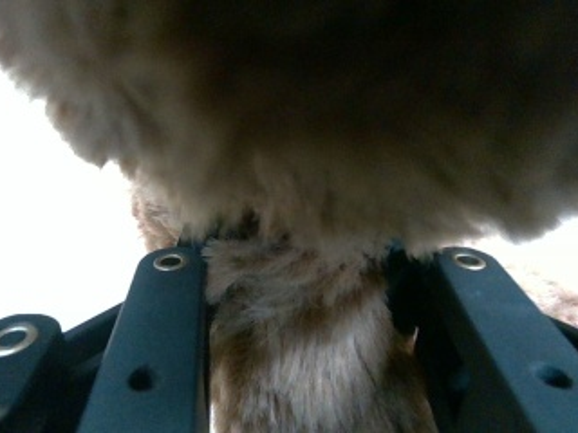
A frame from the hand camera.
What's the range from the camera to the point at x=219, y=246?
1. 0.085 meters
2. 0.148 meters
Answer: 1
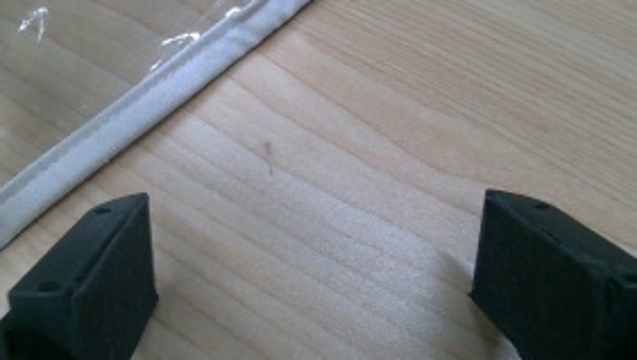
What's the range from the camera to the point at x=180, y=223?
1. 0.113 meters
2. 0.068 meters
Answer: 1
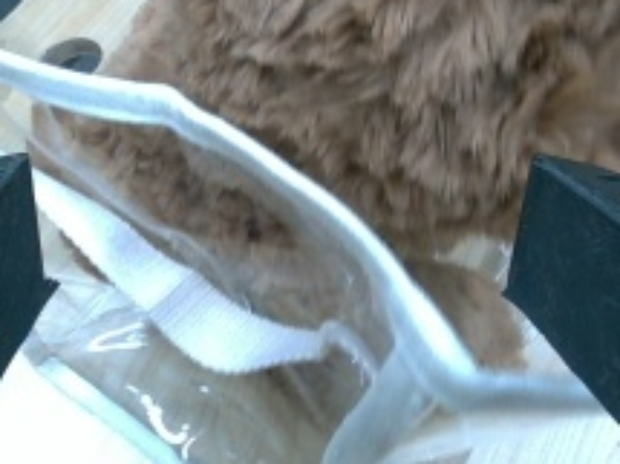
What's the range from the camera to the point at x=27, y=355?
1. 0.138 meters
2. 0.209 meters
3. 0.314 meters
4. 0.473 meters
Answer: 3
